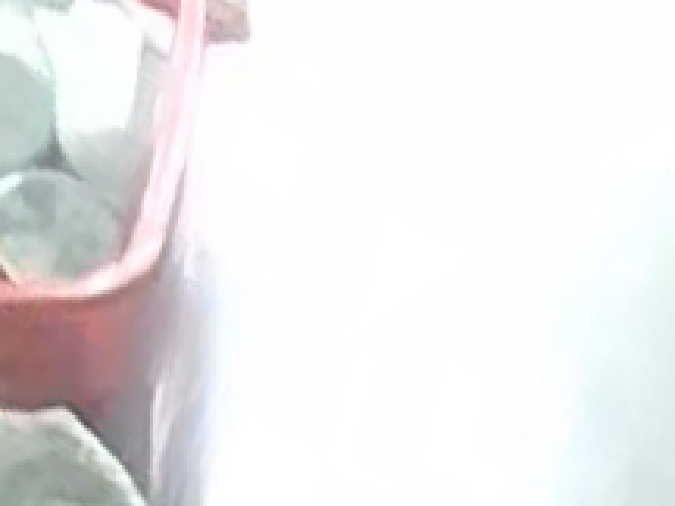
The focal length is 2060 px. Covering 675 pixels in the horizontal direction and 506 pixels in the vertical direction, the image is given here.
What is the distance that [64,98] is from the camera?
0.898 m

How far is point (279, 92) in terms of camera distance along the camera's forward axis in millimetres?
1442

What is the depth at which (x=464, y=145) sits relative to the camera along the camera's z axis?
133.4 cm

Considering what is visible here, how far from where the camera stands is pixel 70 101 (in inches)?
35.29

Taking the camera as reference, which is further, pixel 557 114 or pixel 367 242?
pixel 367 242

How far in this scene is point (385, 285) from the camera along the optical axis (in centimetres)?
143.8

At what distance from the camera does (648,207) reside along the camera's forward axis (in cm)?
107.7

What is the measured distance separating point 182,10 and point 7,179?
0.167m

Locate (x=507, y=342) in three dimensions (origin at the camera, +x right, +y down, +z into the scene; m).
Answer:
(0.108, 0.056, 1.304)

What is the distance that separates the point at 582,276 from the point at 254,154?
37.0 centimetres

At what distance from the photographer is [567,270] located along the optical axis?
4.059ft

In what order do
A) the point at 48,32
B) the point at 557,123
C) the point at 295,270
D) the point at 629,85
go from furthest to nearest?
the point at 295,270
the point at 557,123
the point at 629,85
the point at 48,32

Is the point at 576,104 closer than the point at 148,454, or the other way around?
the point at 148,454

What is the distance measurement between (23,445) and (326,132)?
82.9 cm

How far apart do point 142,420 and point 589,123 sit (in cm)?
43.3

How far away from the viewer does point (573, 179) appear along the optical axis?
1.209 meters

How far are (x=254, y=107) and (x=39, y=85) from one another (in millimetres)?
606

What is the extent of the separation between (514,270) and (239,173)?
1.021ft

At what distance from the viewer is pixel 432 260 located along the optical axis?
1386 millimetres

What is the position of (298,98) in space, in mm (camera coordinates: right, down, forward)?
(-27, -107, 1440)

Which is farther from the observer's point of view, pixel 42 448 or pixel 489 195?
pixel 489 195

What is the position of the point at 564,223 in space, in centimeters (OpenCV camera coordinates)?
(13.5, -1.8, 122.4)

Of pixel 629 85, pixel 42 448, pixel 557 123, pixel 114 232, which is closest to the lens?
pixel 42 448
